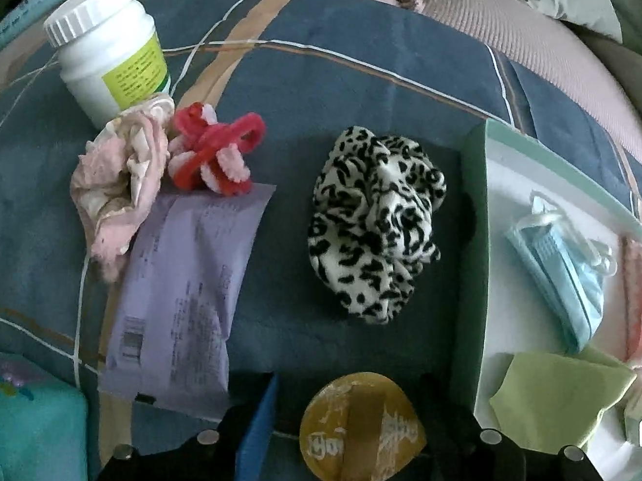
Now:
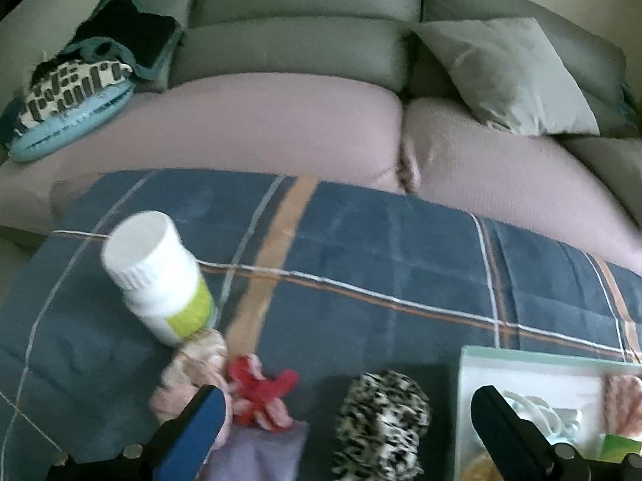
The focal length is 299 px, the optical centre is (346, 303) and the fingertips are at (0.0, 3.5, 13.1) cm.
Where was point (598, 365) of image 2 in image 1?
[619, 213]
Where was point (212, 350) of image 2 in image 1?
[154, 104]
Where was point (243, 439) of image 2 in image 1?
[179, 209]
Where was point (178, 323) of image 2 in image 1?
[118, 83]
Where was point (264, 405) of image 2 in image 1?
[214, 154]
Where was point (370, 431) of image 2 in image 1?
[365, 186]
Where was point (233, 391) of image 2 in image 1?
[175, 146]
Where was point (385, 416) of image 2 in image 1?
[388, 166]
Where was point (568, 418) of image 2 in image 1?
[599, 250]
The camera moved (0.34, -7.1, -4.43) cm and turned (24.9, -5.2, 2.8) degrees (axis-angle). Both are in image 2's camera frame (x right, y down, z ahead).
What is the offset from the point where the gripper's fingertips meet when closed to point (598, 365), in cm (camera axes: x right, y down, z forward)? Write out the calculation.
In image 1: (619, 213)
Lens distortion: too large to triangulate
Depth by eye ≈ 20.2 cm
Right of the camera ≈ 23.7 cm
Down from the camera ≈ 5.7 cm
From the fingertips = (right, down, depth) - fingertips = (23.7, 5.7, 20.2) - (0.0, 3.5, 13.1) = (23.7, 2.2, 7.1) cm
Between the fingers? no
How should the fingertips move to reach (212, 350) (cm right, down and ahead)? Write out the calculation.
In image 1: (154, 104)
Lens distortion: too large to triangulate
Depth by eye ≈ 18.1 cm
Right of the camera ≈ -8.8 cm
Down from the camera ≈ 3.1 cm
From the fingertips = (right, down, depth) - fingertips = (-8.8, 3.1, 18.1) - (0.0, 3.5, 13.1) = (-8.8, -0.4, 5.0) cm
Between the fingers? no
